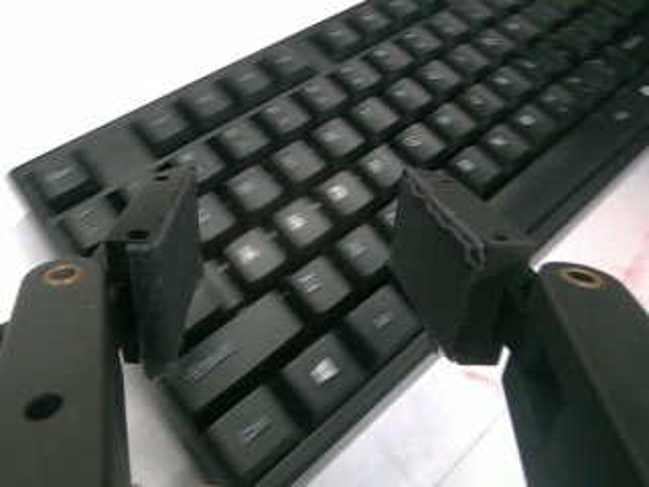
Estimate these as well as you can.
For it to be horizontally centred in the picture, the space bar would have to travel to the left.
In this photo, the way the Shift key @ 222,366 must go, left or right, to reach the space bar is right.
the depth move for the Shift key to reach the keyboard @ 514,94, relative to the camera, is farther
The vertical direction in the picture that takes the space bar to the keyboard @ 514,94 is up.
